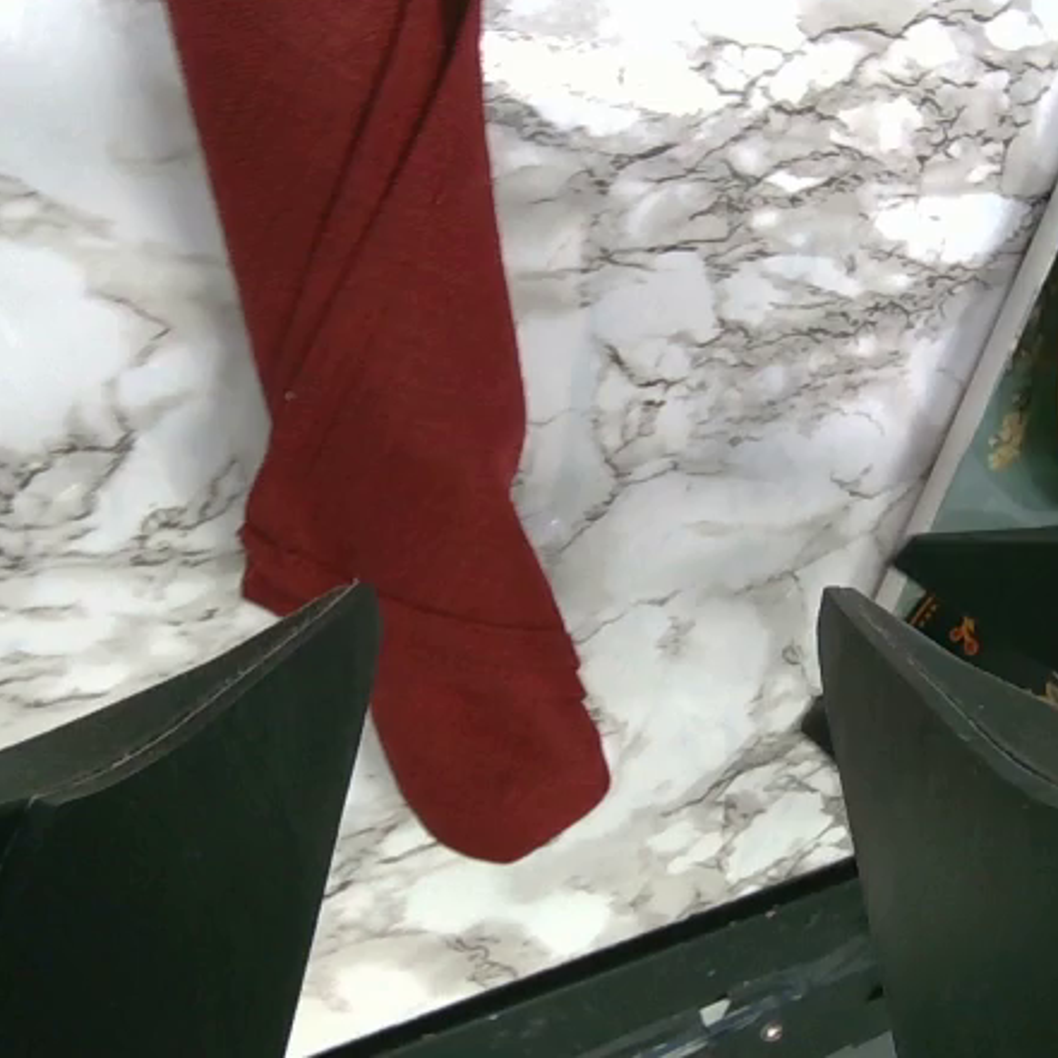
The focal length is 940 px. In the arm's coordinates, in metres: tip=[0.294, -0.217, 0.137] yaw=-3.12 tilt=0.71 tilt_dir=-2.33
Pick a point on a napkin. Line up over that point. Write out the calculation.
Napkin: pixel (327, 20)
Spot straight below the gripper: (406, 446)
Offset right in the image: about -0.007 m
Offset up in the image: about 0.091 m
Image right, in the arm's axes = (cos(yaw), sin(yaw)) = (cos(-3.12), sin(-3.12)) = (-1.000, -0.022)
Image up, in the arm's axes = (-sin(yaw), cos(yaw)) = (0.022, -1.000)
Move = offset right * image right + offset up * image up = -0.007 * (-1.000, -0.022) + 0.091 * (0.022, -1.000) = (0.009, -0.091) m
Goal = tip + move = (0.294, -0.217) + (0.009, -0.091) = (0.303, -0.308) m
Distance to move = sqrt(0.009^2 + (-0.091)^2) = 0.091 m
Lined up to begin with (within 0.02 m)? 0.091 >= 0.02, so no
